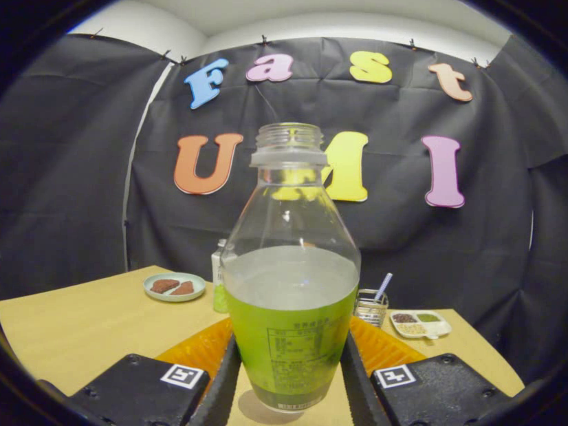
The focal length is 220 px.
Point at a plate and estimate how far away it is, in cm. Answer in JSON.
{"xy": [181, 276], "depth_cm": 66.3}
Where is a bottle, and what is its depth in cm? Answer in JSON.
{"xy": [291, 255], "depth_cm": 8.5}
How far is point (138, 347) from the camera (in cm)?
27.9
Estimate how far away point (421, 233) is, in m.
0.634
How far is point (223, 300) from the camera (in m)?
0.496
